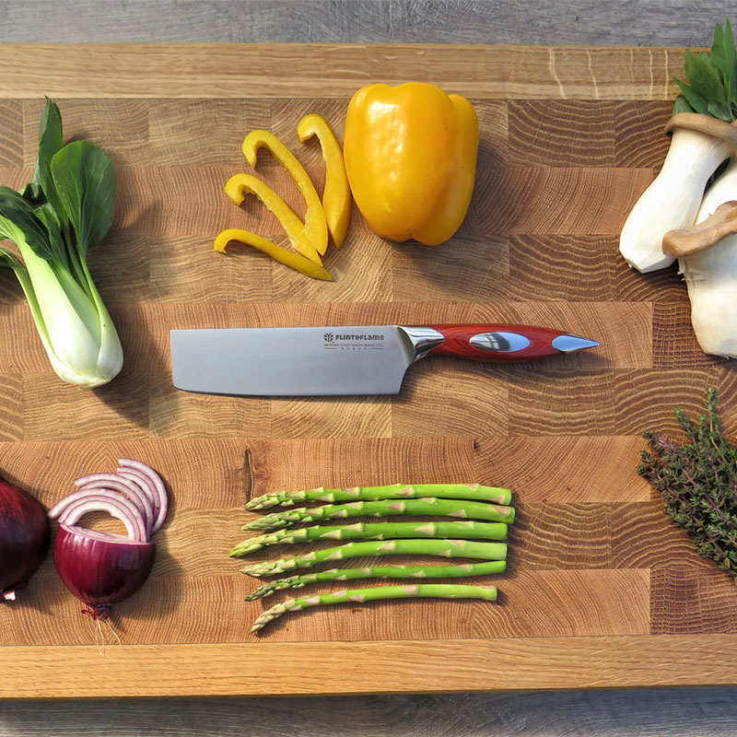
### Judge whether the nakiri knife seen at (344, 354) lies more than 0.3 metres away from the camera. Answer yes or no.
yes

